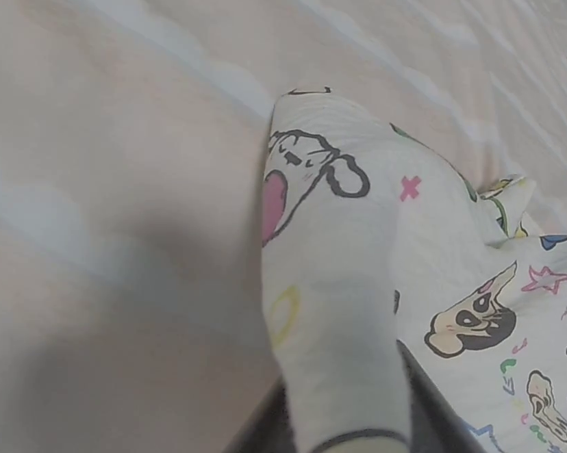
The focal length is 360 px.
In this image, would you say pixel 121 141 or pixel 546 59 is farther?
pixel 546 59

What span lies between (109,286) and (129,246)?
13 millimetres

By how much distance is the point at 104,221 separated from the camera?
102 millimetres

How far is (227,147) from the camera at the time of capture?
0.406 ft

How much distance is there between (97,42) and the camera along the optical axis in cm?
10.7

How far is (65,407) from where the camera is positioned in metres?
0.088

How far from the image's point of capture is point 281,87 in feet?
0.456

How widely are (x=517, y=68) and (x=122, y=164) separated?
1.105 ft

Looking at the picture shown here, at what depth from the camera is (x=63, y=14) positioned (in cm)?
10.2

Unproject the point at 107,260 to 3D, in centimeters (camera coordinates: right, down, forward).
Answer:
(-5.1, 1.1, 10.1)

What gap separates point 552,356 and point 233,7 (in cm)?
20.9

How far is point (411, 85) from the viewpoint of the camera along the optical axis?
0.180m

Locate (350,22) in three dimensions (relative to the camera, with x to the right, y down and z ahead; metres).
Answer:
(0.033, -0.109, 0.167)

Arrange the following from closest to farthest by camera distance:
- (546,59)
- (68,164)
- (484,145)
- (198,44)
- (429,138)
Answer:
1. (68,164)
2. (198,44)
3. (429,138)
4. (484,145)
5. (546,59)

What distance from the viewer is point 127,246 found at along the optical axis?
10.4 centimetres

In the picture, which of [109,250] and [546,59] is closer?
[109,250]

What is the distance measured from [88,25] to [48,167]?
0.053m

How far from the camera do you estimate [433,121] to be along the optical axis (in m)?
0.181

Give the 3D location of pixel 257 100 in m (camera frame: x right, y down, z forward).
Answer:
(-0.011, -0.048, 0.133)

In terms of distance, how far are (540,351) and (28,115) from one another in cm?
20.4

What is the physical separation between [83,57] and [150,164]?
0.143ft

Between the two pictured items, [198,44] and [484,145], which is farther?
[484,145]

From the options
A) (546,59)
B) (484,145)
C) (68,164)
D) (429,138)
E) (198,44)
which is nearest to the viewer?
(68,164)
